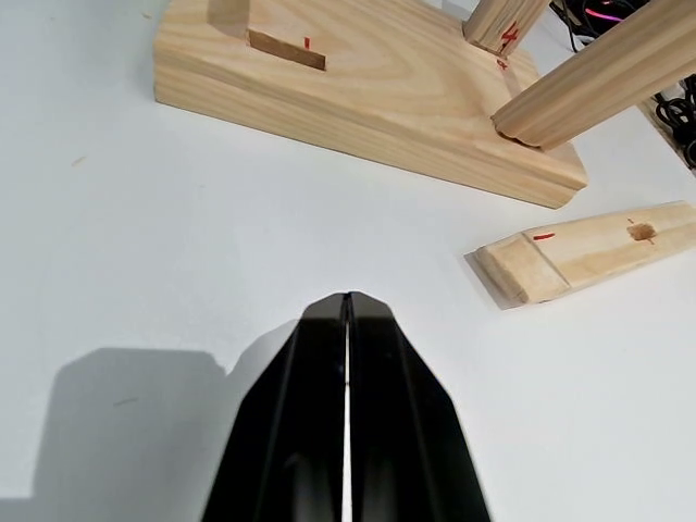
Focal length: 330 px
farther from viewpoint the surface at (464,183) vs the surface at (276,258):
The surface at (464,183)
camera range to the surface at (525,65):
23.9 cm
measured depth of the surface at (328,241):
14.1 cm
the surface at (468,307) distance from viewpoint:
15.3 cm
